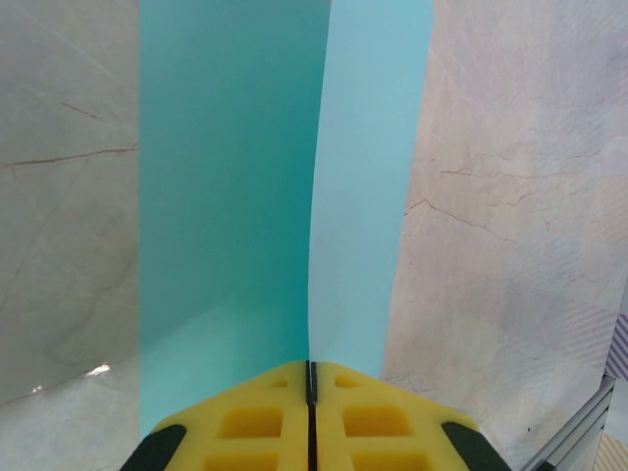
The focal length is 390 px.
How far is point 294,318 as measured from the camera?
134 millimetres

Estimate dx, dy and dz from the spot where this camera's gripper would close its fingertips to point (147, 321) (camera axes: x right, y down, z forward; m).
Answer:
(-0.044, -0.013, 0.010)

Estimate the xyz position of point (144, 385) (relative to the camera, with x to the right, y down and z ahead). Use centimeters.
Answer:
(-4.5, 4.1, 10.6)

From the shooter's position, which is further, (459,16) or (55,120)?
(459,16)

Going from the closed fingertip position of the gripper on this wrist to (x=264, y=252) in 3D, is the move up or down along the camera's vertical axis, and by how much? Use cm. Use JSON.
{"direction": "up", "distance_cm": 3.0}

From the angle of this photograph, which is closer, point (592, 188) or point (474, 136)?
point (474, 136)

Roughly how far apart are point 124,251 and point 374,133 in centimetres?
9.2

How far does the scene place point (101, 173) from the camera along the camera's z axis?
0.290ft

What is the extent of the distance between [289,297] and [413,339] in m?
0.08

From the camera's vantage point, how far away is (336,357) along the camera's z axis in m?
0.15

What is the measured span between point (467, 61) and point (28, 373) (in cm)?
18.8

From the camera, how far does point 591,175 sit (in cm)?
29.1

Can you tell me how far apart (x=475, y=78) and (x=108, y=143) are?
0.15 meters

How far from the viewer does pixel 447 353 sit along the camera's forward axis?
0.21 m

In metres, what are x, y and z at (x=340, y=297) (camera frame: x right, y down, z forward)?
(0.012, 0.023, 0.147)

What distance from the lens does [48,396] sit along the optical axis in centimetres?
9.1

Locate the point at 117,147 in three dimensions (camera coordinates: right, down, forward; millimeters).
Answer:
(-45, -21, 89)

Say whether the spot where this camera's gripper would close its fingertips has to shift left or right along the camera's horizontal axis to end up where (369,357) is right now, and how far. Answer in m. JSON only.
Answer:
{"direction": "right", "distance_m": 0.026}

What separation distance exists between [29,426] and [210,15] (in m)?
0.11

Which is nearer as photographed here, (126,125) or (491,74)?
(126,125)

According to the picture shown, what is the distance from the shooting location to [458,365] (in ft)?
0.73

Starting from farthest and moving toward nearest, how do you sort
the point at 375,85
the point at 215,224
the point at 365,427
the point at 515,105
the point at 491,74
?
the point at 515,105 → the point at 491,74 → the point at 375,85 → the point at 215,224 → the point at 365,427

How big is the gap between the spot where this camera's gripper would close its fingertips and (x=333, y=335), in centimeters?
5.6

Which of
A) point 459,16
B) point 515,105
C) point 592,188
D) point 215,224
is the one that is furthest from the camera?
point 592,188

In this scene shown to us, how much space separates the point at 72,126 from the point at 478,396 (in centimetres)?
26.5

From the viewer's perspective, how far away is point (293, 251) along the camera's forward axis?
0.13m

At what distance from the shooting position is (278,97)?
11.2 cm
